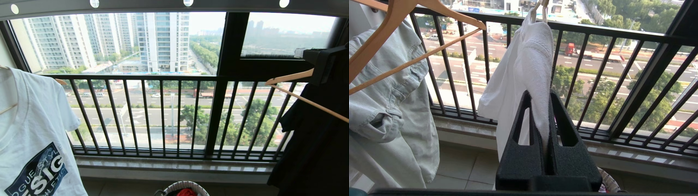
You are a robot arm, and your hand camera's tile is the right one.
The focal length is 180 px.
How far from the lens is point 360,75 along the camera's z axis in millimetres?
425
